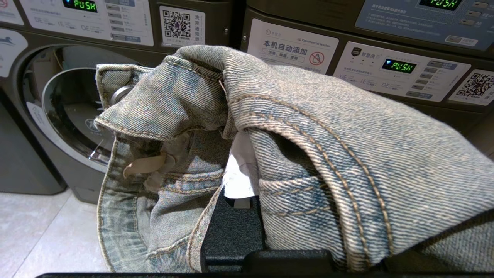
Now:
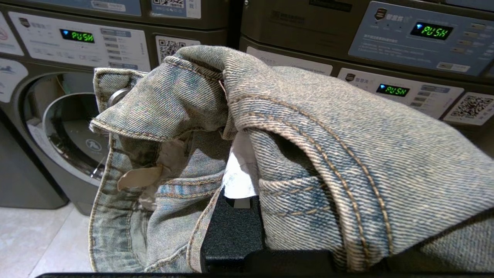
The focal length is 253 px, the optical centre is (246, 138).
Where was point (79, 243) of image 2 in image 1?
[76, 229]
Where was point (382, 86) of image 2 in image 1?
[388, 62]
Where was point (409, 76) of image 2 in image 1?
[416, 51]
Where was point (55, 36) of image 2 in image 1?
[57, 4]
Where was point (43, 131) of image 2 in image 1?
[42, 109]
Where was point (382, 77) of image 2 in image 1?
[389, 51]
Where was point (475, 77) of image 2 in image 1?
[483, 52]
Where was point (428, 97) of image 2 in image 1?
[434, 74]
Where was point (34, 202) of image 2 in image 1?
[31, 187]
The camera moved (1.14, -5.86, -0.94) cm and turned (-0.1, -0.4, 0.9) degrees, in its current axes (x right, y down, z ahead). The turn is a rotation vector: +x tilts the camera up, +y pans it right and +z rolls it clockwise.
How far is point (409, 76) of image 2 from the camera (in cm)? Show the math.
In image 1: (416, 51)
Lens distortion: small
Corrected for the turn = (416, 51) rotated by (0.1, 0.4, -0.9) degrees = (417, 47)
Shift in y = 47 - 76 = -29 px
Pixels from centre = 47 - 138 = -91 px
Depth = (focal length * move down - pixels from centre * move ahead) / shift = (253 * (-5.86) - (-91) * (-0.94)) / (-29) = (-1482.58 - 85.54) / (-29) = -1568.12 / (-29) = 54.1 cm
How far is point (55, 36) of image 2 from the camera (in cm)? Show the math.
In image 1: (57, 4)
Lens distortion: small
Corrected for the turn = (57, 4) rotated by (0.1, 0.4, -0.9) degrees = (57, 7)
Shift in y = 7 - 36 = -29 px
Pixels from centre = 7 - 138 = -131 px
Depth = (focal length * move down - pixels from centre * move ahead) / shift = (253 * (-5.86) - (-131) * (-0.94)) / (-29) = (-1482.58 - 123.14) / (-29) = -1605.72 / (-29) = 55.4 cm
